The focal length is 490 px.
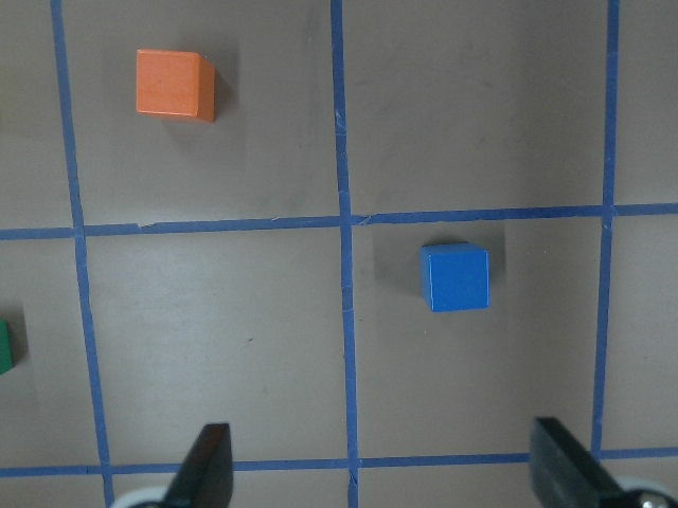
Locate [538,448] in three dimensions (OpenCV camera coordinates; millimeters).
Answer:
(56, 55, 139)

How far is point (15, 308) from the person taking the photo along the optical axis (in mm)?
462

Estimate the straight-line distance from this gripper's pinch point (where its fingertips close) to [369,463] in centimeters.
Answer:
35.3

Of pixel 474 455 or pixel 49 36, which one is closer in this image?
pixel 49 36

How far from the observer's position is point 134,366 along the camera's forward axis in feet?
1.540

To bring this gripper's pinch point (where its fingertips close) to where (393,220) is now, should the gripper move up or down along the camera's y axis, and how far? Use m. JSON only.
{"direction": "up", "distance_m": 0.088}

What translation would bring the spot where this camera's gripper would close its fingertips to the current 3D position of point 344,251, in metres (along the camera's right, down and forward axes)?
(-0.008, -0.060, 0.289)

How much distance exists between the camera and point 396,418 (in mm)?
473

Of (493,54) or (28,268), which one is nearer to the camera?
(493,54)

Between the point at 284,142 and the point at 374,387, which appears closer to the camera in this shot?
the point at 284,142

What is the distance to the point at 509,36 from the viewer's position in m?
0.420

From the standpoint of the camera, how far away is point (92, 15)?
16.61 inches

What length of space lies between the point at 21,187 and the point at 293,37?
0.280 meters

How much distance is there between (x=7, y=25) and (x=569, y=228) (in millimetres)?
526

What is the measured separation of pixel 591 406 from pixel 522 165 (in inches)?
9.45

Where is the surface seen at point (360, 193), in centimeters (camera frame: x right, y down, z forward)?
(1.7, -5.5, 44.1)

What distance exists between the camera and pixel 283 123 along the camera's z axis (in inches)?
17.05

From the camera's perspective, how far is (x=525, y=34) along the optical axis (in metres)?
0.419

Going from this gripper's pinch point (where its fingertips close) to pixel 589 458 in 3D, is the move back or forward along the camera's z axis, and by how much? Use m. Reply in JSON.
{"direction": "back", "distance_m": 0.041}

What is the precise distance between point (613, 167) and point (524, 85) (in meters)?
0.108

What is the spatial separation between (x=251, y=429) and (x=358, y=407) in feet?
0.347

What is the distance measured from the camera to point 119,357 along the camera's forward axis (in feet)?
1.536

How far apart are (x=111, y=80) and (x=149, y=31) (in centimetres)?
5.5

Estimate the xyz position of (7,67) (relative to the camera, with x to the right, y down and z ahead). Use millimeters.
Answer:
(-293, -164, 429)

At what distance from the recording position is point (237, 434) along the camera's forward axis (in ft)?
1.569
